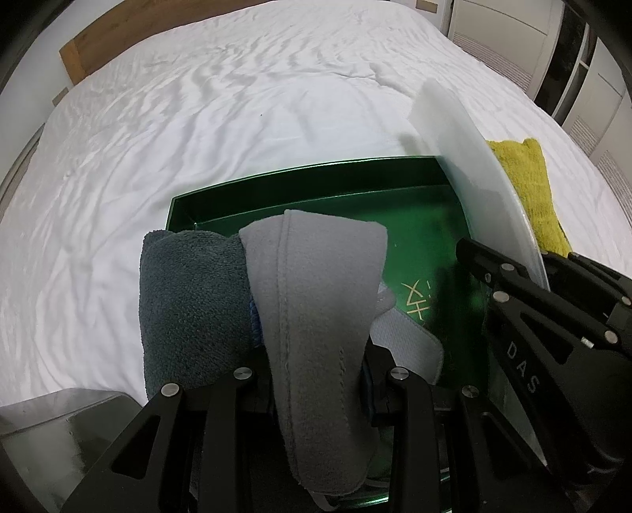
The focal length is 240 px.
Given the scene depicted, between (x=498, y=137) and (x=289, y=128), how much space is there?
0.24 metres

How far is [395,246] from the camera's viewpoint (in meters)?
0.15

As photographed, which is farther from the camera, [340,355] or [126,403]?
[126,403]

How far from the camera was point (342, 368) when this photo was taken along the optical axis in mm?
84

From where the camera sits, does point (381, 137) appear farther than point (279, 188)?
Yes

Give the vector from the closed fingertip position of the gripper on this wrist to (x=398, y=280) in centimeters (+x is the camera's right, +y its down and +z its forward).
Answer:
(5.1, -2.6, 1.3)

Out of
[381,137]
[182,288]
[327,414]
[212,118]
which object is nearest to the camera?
[327,414]

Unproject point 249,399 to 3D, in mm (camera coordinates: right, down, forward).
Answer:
(-22, 44, 71)

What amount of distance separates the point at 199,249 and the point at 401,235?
12.5 cm

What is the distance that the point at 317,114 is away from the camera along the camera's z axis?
8.23 inches

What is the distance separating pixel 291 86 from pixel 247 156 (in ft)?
0.49

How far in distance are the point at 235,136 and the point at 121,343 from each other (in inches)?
7.89

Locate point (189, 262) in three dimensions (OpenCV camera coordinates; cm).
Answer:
(-6.1, -0.2, 10.6)

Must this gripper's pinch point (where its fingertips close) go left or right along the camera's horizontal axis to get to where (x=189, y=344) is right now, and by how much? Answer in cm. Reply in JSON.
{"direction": "left", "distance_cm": 5.2}

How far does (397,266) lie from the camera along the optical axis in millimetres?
147

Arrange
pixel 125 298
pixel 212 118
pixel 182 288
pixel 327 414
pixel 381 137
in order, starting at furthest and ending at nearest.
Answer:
pixel 212 118 → pixel 381 137 → pixel 125 298 → pixel 182 288 → pixel 327 414

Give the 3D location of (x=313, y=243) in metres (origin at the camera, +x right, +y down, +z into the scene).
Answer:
(-0.001, -0.009, 0.097)

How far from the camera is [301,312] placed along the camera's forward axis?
0.284 feet

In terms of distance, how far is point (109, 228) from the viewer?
15.7 centimetres

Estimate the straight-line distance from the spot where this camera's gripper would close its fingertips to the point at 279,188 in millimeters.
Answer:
94

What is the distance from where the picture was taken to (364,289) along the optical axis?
0.10 metres

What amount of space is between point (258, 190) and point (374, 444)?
0.16 meters

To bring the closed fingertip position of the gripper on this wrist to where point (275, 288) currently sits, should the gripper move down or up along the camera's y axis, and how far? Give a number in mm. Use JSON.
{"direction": "up", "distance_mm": 27}

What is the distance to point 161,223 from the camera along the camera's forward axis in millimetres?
156

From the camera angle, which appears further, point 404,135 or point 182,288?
point 404,135

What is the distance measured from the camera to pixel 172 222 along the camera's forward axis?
0.14m

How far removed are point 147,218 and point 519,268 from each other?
0.24 m
